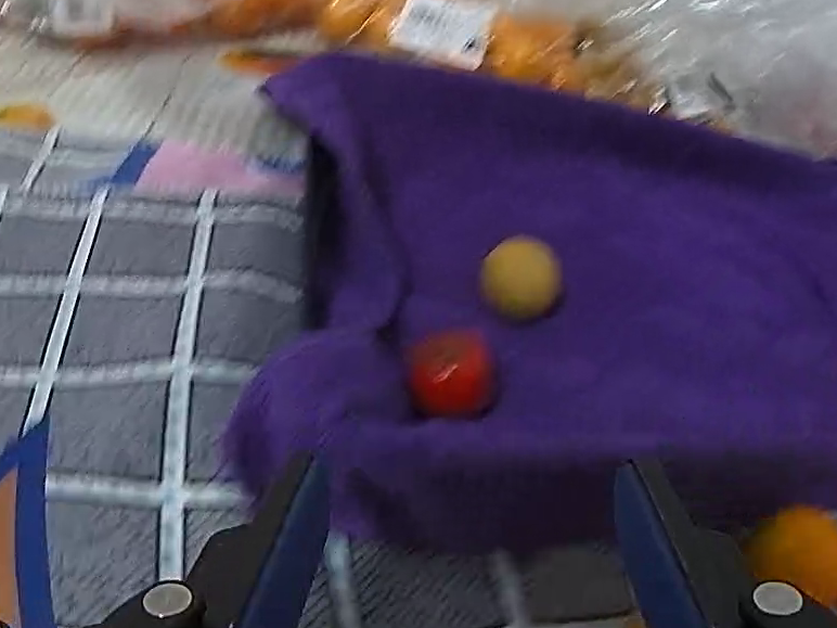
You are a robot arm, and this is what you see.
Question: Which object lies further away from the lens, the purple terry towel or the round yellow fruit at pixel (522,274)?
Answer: purple terry towel

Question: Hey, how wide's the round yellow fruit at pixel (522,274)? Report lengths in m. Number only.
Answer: 0.027

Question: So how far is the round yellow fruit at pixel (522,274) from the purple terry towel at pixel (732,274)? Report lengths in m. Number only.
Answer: 0.132

